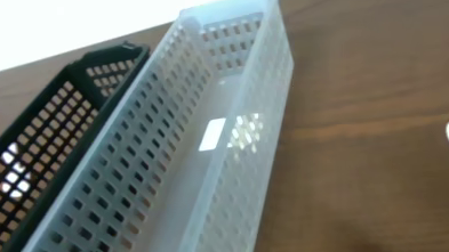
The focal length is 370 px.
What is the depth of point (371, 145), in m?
0.310
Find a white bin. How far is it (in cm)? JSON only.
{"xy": [158, 204], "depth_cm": 34.2}
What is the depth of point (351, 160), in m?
0.306
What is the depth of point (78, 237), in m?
0.267
